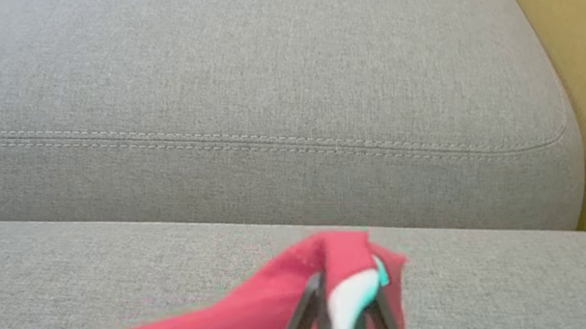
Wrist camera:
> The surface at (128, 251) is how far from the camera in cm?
22.2 centimetres.
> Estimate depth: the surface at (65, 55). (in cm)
39.3 centimetres.
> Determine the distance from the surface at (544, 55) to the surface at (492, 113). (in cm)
11.8 centimetres.
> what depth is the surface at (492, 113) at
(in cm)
35.6 centimetres.
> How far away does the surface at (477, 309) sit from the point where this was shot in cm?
18.6 centimetres.
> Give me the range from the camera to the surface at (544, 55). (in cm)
42.6 centimetres.
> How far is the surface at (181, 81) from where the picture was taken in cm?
37.0 centimetres.
